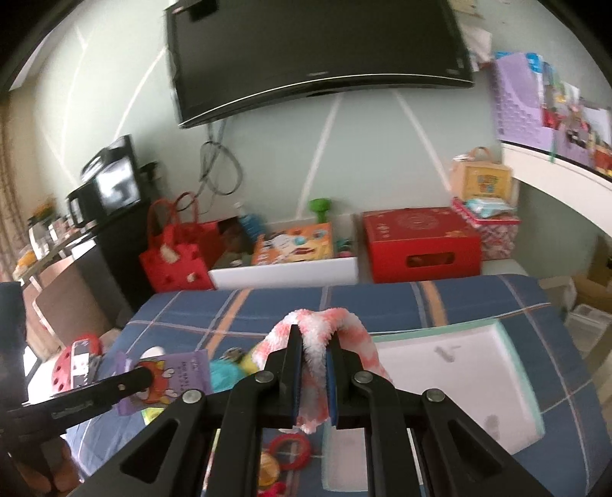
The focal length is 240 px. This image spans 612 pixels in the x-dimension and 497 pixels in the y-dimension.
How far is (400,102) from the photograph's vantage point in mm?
569

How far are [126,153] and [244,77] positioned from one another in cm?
54.5

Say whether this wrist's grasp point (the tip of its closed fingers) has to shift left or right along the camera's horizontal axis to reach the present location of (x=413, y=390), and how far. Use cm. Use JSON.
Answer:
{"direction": "right", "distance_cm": 14.6}

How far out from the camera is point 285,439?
9.75 inches

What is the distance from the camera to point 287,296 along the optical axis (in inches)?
20.88

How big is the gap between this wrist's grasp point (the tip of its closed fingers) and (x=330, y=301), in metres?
0.365

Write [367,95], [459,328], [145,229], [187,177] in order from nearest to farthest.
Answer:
[459,328] < [367,95] < [145,229] < [187,177]

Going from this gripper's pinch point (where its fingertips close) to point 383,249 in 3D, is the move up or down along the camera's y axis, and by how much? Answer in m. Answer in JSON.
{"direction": "up", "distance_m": 0.089}

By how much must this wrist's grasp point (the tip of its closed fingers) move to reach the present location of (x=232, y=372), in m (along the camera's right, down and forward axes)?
(-0.101, 0.096, 0.145)

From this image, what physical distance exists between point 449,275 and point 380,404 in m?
0.618

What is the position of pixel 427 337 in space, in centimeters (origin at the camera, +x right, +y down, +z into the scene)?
(19.2, 11.0, 33.9)

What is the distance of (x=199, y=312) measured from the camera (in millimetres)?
527

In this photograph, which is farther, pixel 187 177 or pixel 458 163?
pixel 187 177

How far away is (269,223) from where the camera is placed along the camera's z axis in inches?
34.39

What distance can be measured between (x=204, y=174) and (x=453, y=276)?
88.8cm

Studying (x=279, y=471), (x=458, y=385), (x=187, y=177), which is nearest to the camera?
(x=279, y=471)

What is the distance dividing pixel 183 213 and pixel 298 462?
0.947 metres

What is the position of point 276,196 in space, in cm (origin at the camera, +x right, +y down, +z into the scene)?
(-11.9, -26.5, 81.2)

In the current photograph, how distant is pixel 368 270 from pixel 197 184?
2.319 ft

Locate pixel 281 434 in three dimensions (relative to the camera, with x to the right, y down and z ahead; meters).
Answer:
(-0.039, 0.226, 0.265)

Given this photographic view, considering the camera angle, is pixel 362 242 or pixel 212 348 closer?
pixel 212 348

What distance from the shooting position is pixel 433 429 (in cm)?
4.9

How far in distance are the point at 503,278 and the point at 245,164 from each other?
0.860 meters

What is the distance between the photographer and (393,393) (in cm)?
6.6

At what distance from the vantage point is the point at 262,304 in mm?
521

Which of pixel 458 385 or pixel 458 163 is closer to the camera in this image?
pixel 458 385

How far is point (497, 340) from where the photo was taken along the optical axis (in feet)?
0.961
